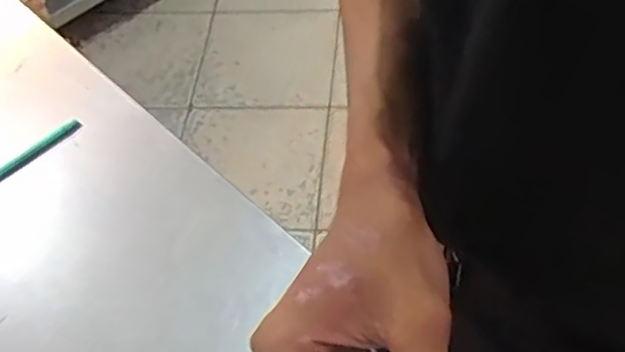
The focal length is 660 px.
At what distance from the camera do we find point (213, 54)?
2.004 m

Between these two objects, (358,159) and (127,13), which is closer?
(358,159)

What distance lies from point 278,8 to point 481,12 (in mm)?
1923

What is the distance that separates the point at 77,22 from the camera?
2037mm

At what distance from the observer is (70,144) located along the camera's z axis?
0.745 metres

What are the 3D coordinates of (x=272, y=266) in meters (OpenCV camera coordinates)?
(-0.037, 0.088, 0.640)

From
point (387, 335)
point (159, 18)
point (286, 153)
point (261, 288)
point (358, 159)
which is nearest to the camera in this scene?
point (387, 335)

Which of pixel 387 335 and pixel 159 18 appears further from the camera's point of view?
pixel 159 18

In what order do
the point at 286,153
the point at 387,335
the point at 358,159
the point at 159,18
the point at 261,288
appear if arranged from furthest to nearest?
the point at 159,18 > the point at 286,153 > the point at 261,288 > the point at 358,159 > the point at 387,335

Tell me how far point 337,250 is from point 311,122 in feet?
5.093

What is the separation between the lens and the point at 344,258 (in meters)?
0.266

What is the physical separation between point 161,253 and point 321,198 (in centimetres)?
100.3

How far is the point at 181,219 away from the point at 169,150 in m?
0.086

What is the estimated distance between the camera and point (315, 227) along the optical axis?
1620 mm

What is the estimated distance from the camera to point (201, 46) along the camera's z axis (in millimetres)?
2029

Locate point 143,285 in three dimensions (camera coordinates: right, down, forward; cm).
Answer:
(-16.5, 10.9, 66.4)

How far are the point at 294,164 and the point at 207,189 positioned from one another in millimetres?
1059

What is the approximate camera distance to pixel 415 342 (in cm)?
24.7

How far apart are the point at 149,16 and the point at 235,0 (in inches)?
10.63

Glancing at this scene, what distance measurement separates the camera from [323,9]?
209.5cm

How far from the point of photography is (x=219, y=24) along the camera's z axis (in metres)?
2.091

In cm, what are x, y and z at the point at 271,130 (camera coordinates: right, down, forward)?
(-10.8, -12.2, 183.9)

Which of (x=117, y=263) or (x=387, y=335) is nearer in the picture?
(x=387, y=335)
